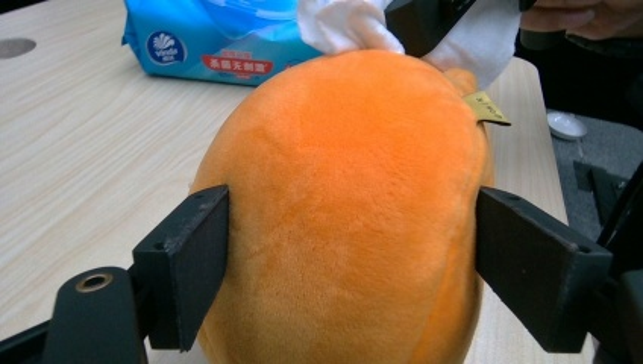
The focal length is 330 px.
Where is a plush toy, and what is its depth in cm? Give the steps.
Pixel: (346, 155)
Edge pixels: (231, 207), (473, 207)
Apparent size = 473 - 231 = 242 px
Actual size ≈ 6.2 cm
Depth = focal length × actual size / apparent size = 330 × 6.2 / 242 = 8.5 cm
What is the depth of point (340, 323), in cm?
7.0
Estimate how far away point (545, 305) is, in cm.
6.6
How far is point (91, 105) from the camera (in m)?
0.270
